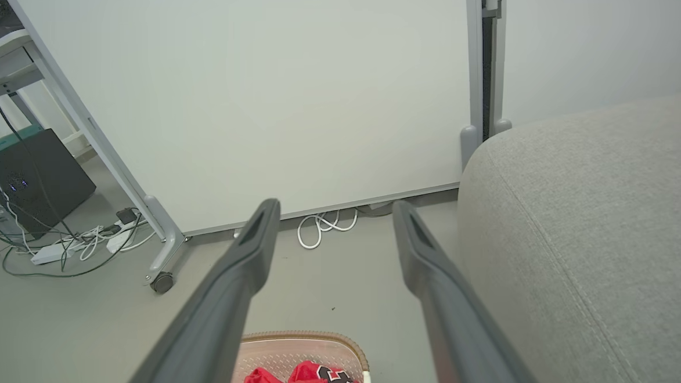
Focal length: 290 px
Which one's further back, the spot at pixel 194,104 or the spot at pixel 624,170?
The spot at pixel 194,104
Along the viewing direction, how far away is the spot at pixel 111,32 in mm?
Approx. 612 mm
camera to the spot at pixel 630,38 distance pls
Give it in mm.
Approx. 568 mm
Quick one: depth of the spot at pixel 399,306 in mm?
Approx. 614 mm
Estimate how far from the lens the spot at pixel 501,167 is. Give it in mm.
Approx. 375 mm
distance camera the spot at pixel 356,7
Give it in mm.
Approx. 573 mm
